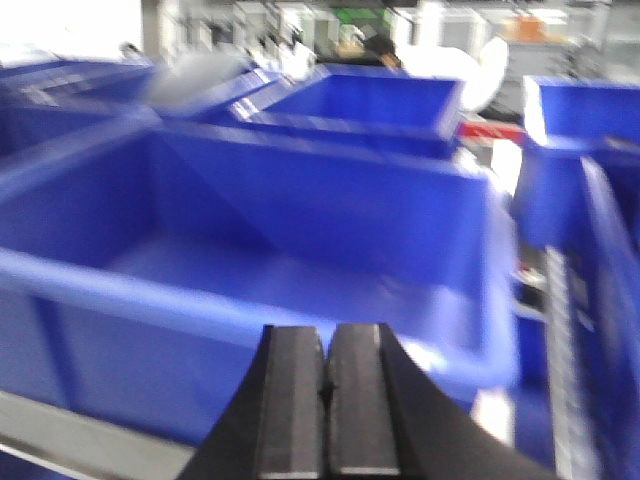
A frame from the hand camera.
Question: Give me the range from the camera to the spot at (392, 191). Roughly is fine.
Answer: 59 centimetres.

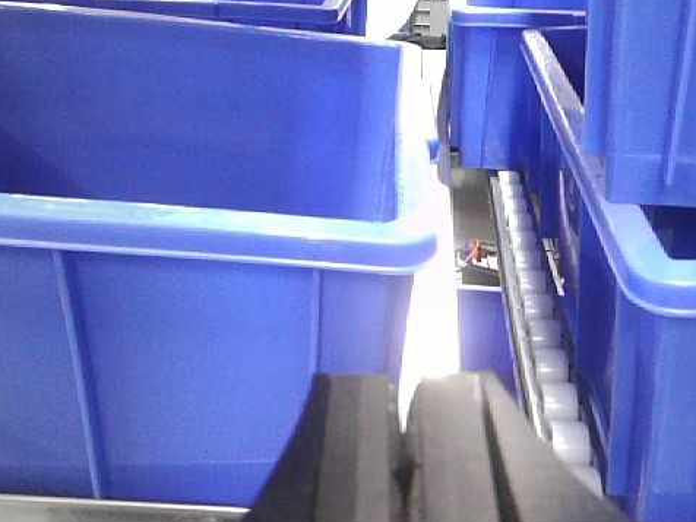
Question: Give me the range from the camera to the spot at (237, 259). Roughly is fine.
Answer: 29 centimetres.

